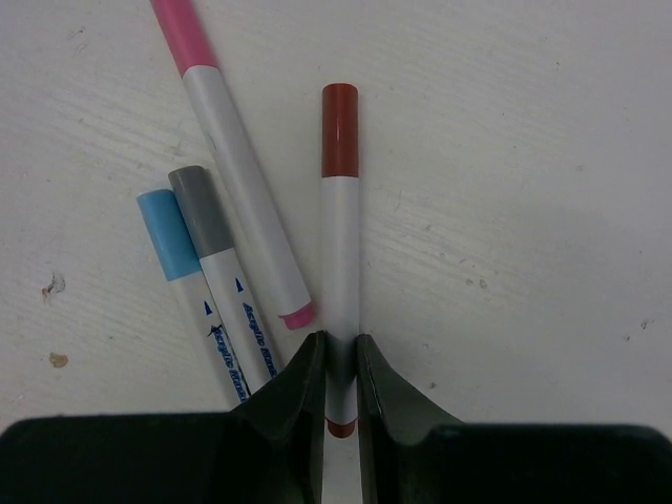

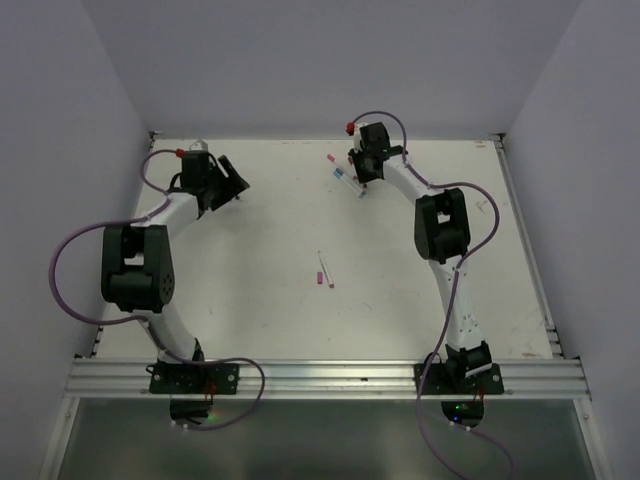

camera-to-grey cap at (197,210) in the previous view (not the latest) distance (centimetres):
14
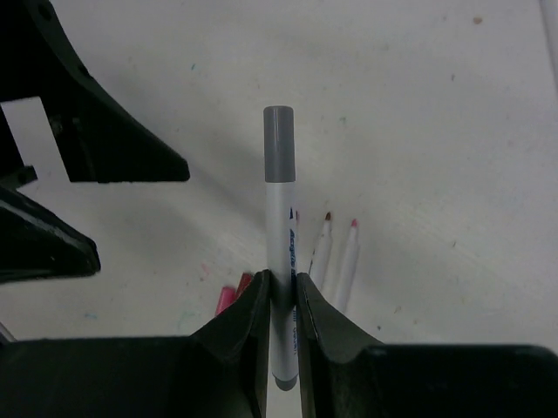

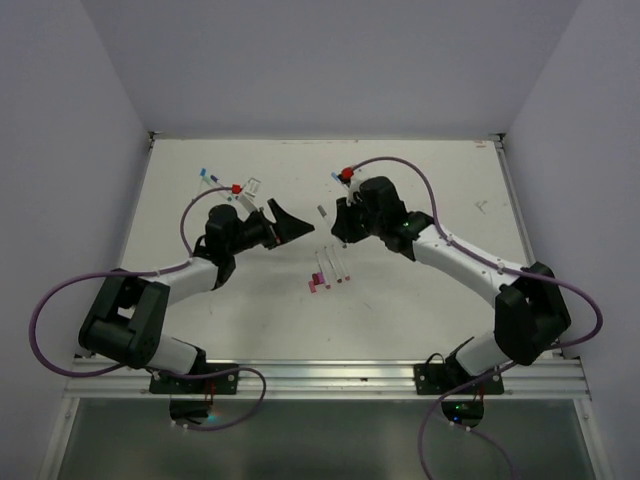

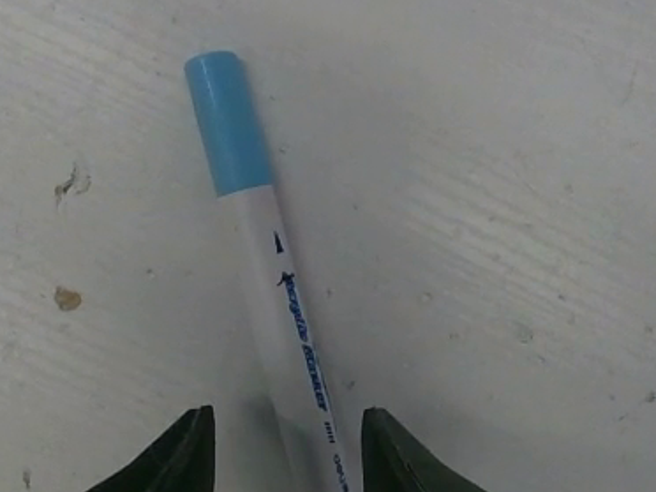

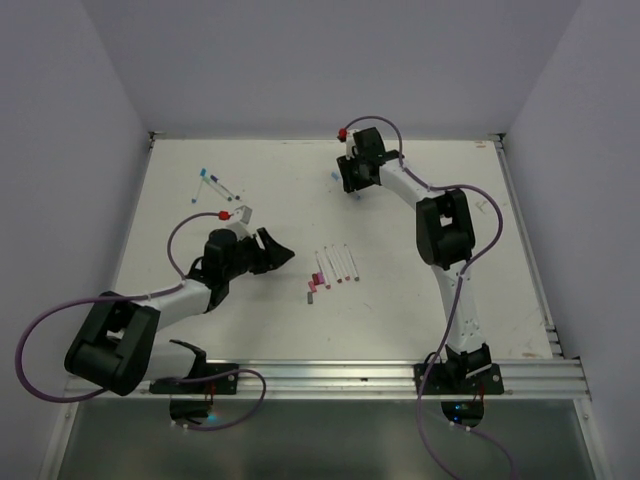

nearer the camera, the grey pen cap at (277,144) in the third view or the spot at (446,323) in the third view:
grey pen cap at (277,144) in the third view
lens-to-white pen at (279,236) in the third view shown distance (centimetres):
14
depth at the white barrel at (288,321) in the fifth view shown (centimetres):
16
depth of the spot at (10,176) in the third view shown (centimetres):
18
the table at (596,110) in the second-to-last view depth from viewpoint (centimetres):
16
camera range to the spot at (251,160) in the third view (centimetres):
31
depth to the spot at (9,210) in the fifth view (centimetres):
16
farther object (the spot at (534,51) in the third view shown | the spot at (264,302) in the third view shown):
spot at (534,51) in the third view shown
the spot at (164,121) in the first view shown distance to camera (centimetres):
14
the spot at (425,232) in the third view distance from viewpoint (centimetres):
26
